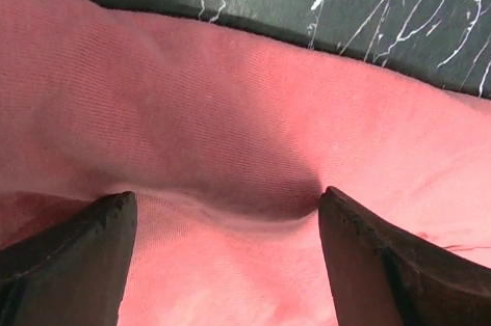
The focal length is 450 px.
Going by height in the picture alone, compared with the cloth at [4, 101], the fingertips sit lower.
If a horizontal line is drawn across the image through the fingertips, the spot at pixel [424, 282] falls below it.
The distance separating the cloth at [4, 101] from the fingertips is 2.9 inches.
